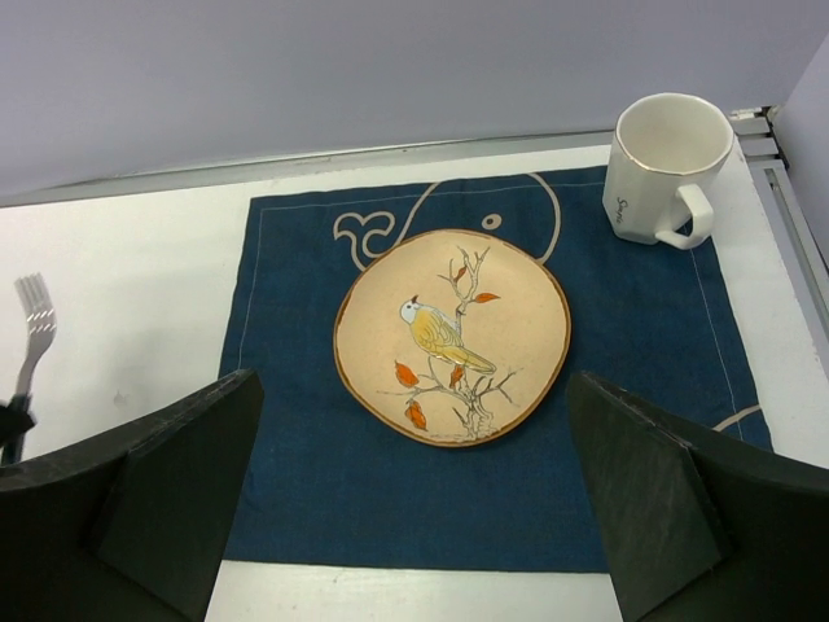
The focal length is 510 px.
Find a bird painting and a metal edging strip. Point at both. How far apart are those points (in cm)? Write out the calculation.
Bird painting: at (450, 336), depth: about 44.8 cm
Metal edging strip: at (779, 169), depth: about 50.5 cm
Gap in the image plane: about 37.2 cm
Depth gap = 50.5 - 44.8 = 5.7 cm
Total distance = sqrt(gap in the image plane^2 + depth gap^2) = sqrt(37.2^2 + 5.7^2) = 37.6 cm
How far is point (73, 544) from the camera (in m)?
0.069
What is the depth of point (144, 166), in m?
0.631
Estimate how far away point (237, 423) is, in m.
0.131
